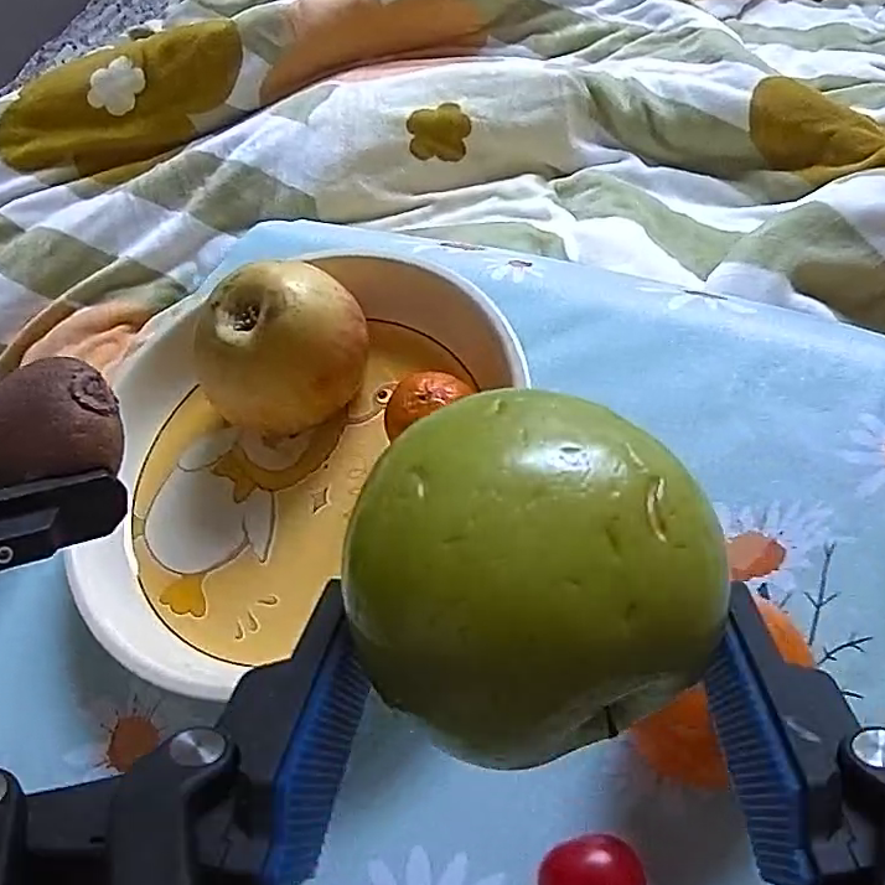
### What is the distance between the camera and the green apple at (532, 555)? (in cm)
around 8.3 centimeters

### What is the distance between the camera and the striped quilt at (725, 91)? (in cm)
around 63.8 centimeters

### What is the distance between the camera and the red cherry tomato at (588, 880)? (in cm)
around 17.9 centimeters

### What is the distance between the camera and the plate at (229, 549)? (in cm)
around 28.2 centimeters

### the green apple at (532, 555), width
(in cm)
around 4.8 centimeters

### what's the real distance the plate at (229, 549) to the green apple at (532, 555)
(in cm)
around 23.5 centimeters

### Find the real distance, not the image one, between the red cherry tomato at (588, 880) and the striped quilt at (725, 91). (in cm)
around 64.3 centimeters

